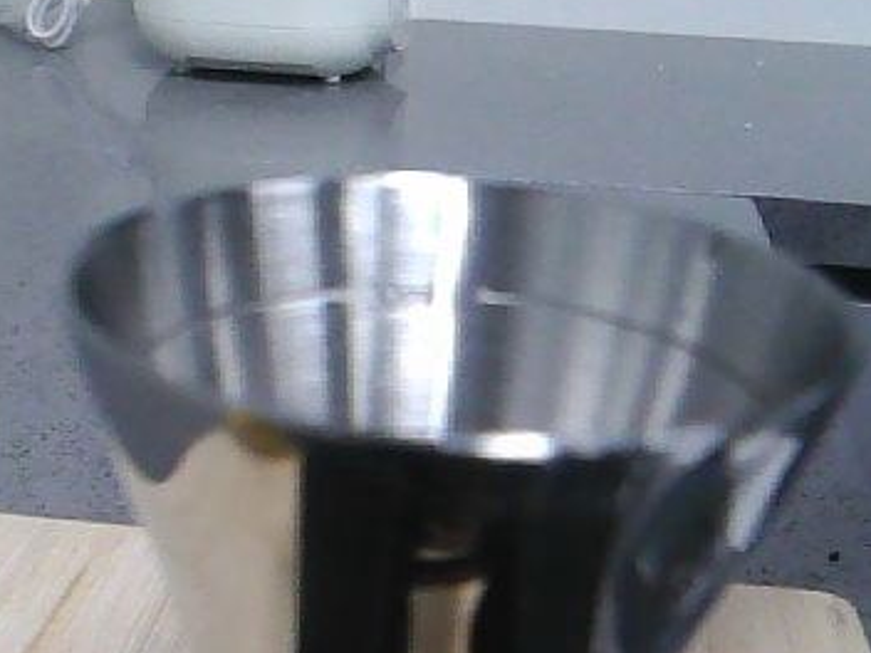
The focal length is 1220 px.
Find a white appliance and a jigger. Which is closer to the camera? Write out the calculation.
White appliance: at (290, 18), depth ≈ 91.3 cm
Jigger: at (367, 468), depth ≈ 5.3 cm
Compare the depths: 5.3 < 91.3
Closer: jigger
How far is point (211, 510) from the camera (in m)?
0.062
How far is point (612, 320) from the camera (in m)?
0.111
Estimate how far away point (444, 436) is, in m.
0.107
